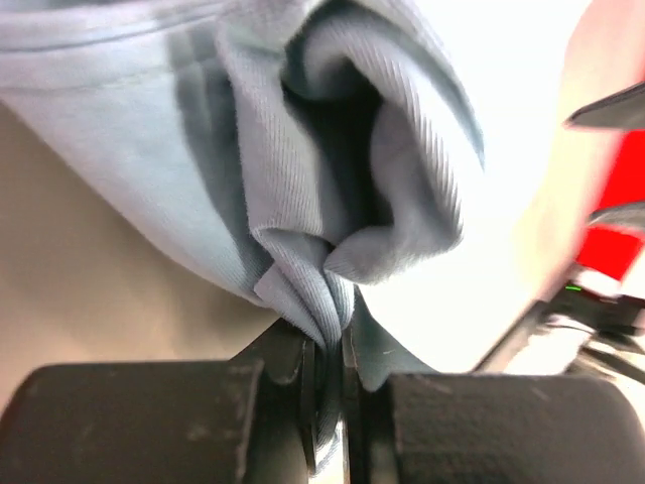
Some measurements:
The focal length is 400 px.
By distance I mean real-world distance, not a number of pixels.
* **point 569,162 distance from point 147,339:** 44.7 cm
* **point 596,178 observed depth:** 53.8 cm
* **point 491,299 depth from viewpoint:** 44.8 cm
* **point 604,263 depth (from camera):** 63.5 cm
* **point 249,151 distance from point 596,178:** 59.5 cm
